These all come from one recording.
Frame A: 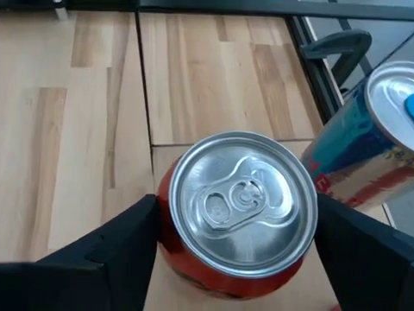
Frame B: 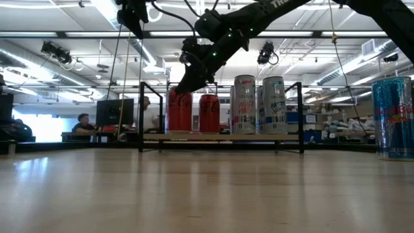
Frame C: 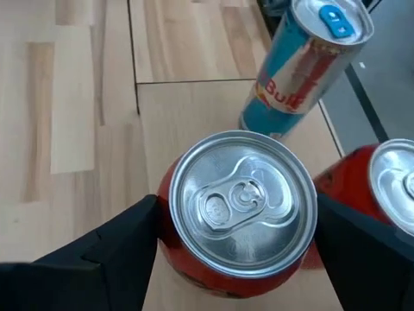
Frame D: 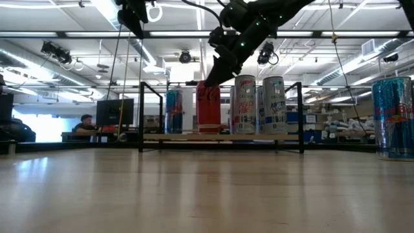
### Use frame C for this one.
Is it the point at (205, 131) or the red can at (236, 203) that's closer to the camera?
The red can at (236, 203).

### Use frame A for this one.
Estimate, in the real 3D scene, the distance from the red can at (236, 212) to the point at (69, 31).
Approx. 0.364 m.

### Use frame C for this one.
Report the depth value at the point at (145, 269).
Approx. 0.086 m.

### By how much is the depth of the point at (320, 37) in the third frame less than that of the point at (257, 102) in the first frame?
0.181 m.

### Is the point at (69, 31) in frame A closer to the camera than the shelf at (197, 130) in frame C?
No.

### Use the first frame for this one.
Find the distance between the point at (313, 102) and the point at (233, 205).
Approx. 0.293 m.

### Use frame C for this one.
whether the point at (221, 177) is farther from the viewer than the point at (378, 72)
No.

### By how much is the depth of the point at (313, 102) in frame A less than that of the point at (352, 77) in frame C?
1.287 m.

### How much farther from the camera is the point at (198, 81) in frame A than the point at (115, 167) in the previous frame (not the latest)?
0.052 m.

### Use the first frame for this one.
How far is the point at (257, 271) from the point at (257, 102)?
Approx. 0.272 m.

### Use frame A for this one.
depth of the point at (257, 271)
Approx. 0.087 m.

